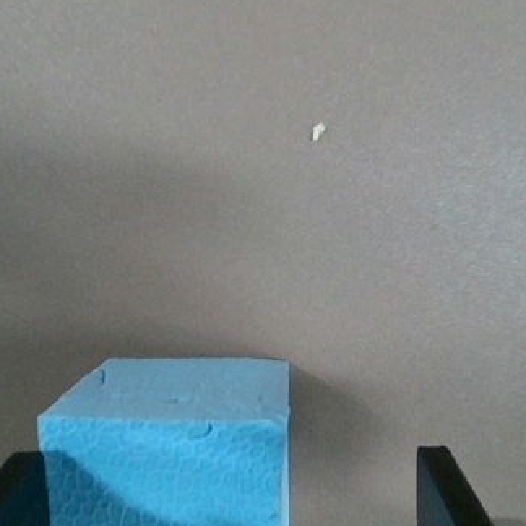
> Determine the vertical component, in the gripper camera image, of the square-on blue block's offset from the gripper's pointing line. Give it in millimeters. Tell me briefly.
Jog 14mm up.
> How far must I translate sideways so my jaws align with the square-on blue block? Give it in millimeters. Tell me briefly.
Estimate: 15mm left.
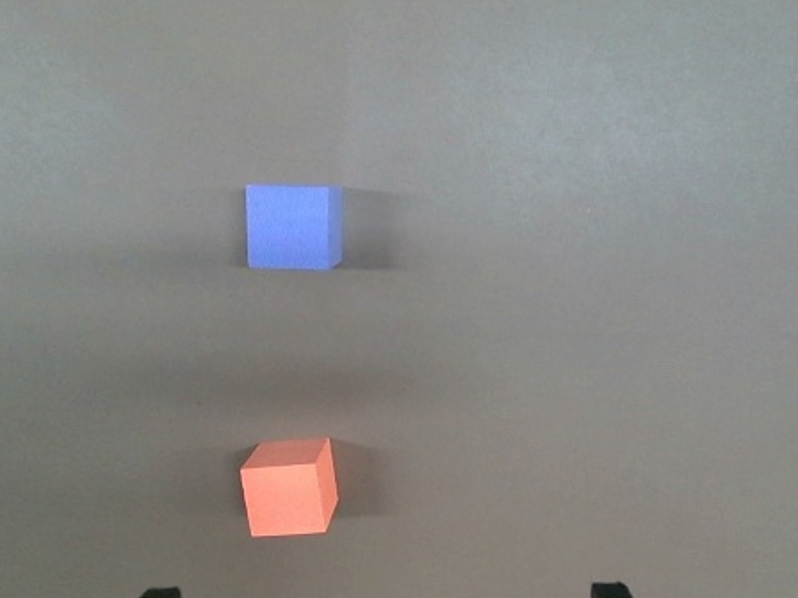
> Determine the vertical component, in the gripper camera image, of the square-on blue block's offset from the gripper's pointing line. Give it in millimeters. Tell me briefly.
Jog 111mm up.
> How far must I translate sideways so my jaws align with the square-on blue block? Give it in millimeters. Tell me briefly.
Estimate: 87mm left.
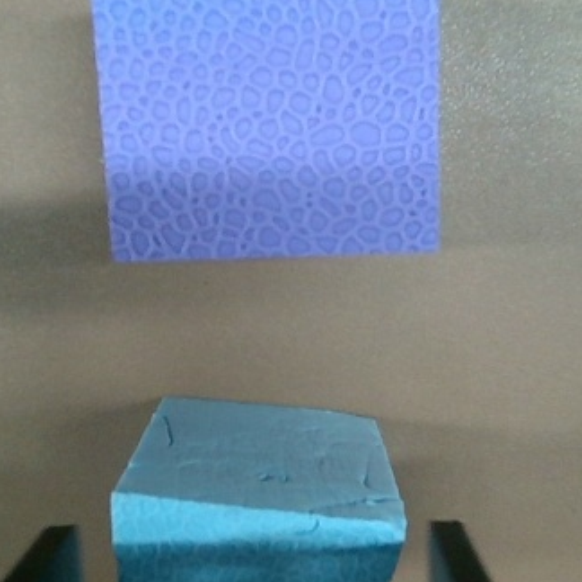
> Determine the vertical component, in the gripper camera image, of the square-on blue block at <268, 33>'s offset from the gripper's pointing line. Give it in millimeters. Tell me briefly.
Jog 109mm up.
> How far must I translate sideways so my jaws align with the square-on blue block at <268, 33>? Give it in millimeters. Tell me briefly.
Estimate: 5mm right.
